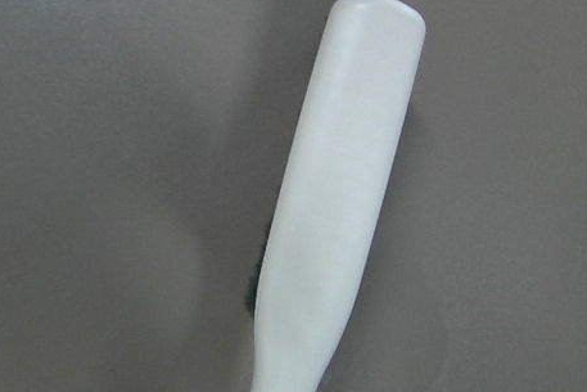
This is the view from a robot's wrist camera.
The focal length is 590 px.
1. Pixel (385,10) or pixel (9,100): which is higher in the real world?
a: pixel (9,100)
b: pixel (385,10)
b: pixel (385,10)
